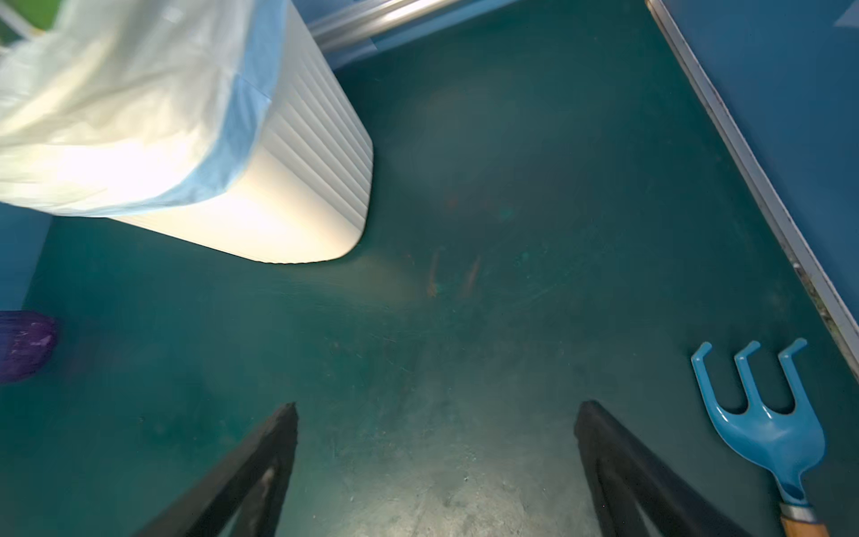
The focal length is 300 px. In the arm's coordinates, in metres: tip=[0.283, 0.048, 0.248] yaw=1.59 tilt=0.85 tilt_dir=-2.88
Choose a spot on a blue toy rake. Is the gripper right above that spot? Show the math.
Blue toy rake: at (762, 419)
Going straight down, the gripper lands at: (491, 382)
Error right in the picture ≈ 0.214 m
Error up in the picture ≈ -0.026 m
Picture right, in the arm's axes = (cos(yaw), sin(yaw)) = (cos(1.59), sin(1.59)) = (-0.019, 1.000)
Picture up, in the arm's axes = (-sin(yaw), cos(yaw)) = (-1.000, -0.019)
Move = error right × picture right + error up × picture up = 0.214 × (-0.019, 1.000) + (-0.026) × (-1.000, -0.019) = (0.022, 0.214) m
Target = tip + move = (0.283, 0.048) + (0.022, 0.214) = (0.305, 0.262) m
Length of the move = √(0.022² + 0.214²) = 0.215 m
Lined up (within 0.02 m)? 0.215 ≥ 0.02, so no
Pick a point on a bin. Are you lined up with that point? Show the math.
Bin: at (302, 186)
Going straight down, the gripper lands at: (491, 382)
Error right in the picture ≈ -0.150 m
Error up in the picture ≈ 0.164 m
Picture right, in the arm's axes = (cos(yaw), sin(yaw)) = (cos(1.59), sin(1.59)) = (-0.019, 1.000)
Picture up, in the arm's axes = (-sin(yaw), cos(yaw)) = (-1.000, -0.019)
Move = error right × picture right + error up × picture up = -0.150 × (-0.019, 1.000) + 0.164 × (-1.000, -0.019) = (-0.161, -0.153) m
Target = tip + move = (0.283, 0.048) + (-0.161, -0.153) = (0.122, -0.105) m
Length of the move = √((-0.161)² + (-0.153)²) = 0.222 m
Lined up (within 0.02 m)? 0.222 ≥ 0.02, so no
